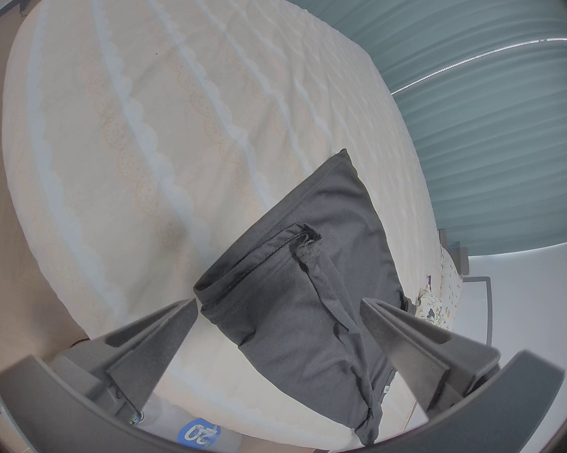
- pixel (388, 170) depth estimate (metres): 0.423
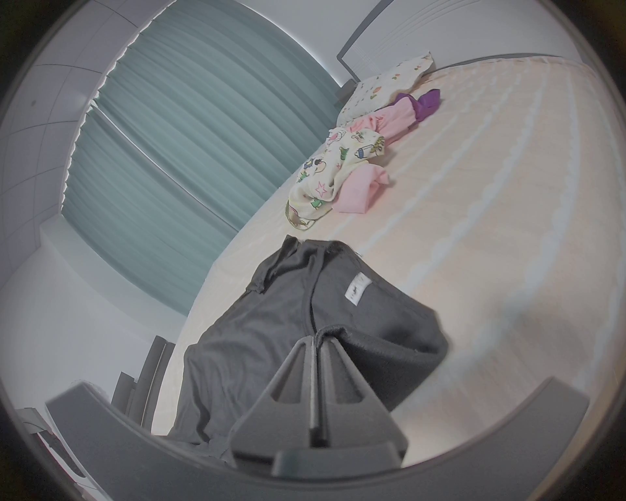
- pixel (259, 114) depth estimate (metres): 1.194
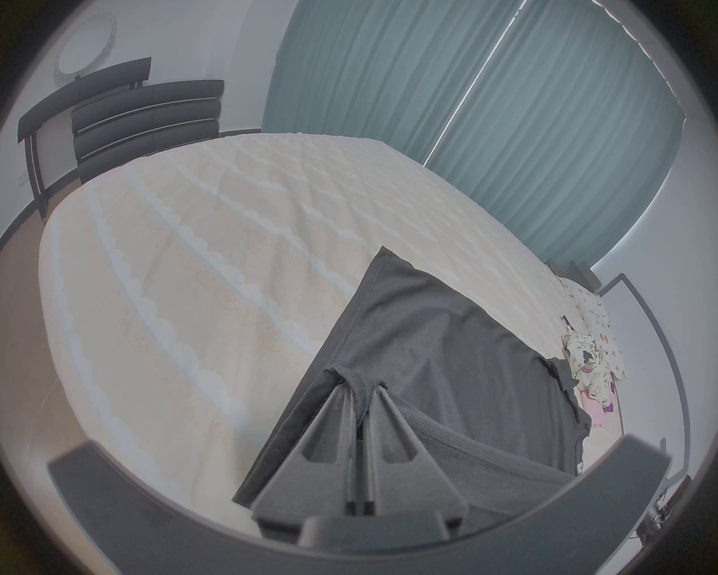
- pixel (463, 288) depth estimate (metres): 0.304
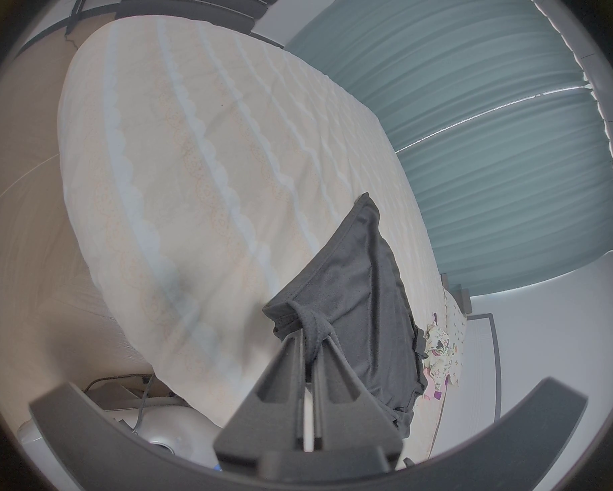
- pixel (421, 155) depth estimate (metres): 1.208
